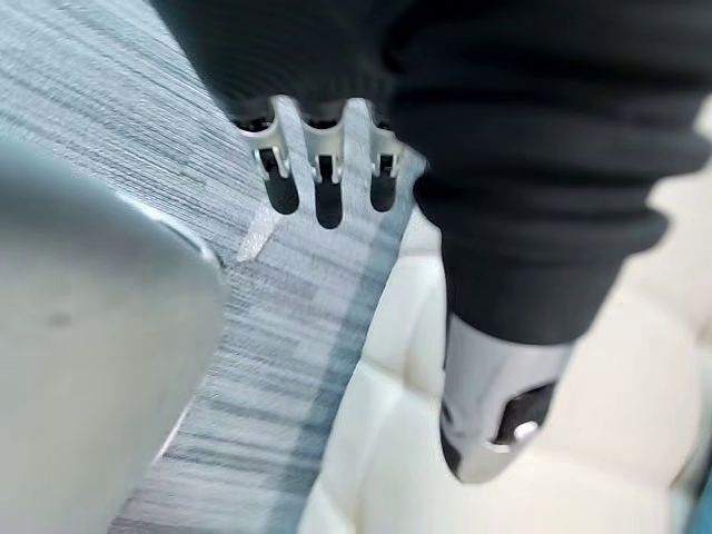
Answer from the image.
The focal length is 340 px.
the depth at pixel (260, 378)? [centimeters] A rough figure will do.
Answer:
57 cm
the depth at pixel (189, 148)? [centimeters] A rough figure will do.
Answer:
53 cm
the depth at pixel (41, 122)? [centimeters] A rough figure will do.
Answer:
45 cm
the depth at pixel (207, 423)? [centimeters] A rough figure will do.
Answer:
53 cm
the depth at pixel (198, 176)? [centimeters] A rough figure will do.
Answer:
54 cm
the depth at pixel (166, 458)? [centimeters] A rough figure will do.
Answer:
51 cm
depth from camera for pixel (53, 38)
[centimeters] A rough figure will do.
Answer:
46 cm
